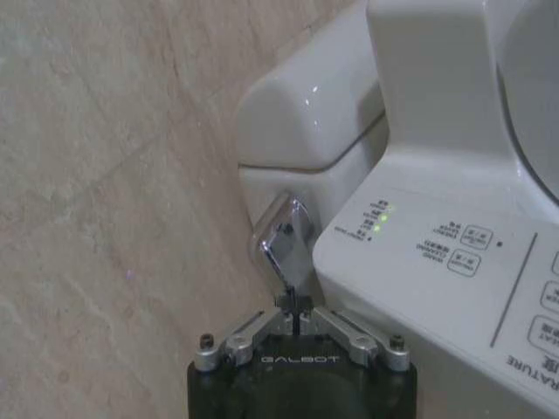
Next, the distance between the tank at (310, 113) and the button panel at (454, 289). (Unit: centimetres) Around 16.9 centimetres.
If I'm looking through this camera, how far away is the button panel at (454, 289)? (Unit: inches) Around 6.0 inches.
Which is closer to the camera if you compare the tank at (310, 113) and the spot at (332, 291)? The spot at (332, 291).
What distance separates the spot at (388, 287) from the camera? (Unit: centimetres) Around 16.8 centimetres.
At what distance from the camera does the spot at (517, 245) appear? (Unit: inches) Around 6.1 inches.
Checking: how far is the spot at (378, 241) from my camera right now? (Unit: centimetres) Around 19.2 centimetres.
